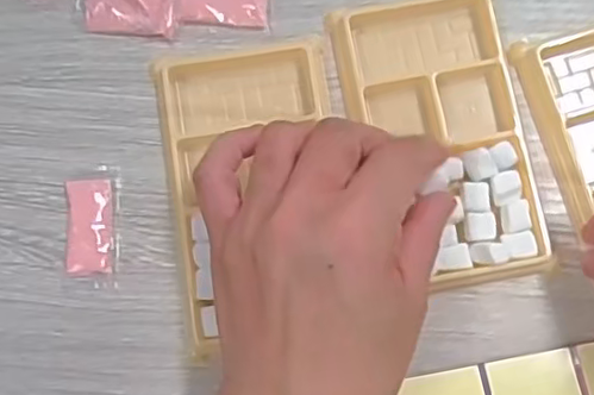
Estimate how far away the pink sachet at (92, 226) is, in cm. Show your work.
Edge pixels: (99, 165), (98, 288)
Real size ≈ 5.5 cm
Size in pixels = sqrt((99 - 98)^2 + (288 - 165)^2) = 123 px
Focal length ≈ 720 px
Distance from the camera = focal length * real size / size in pixels = 720 * 5.5 / 123 = 32.2 cm
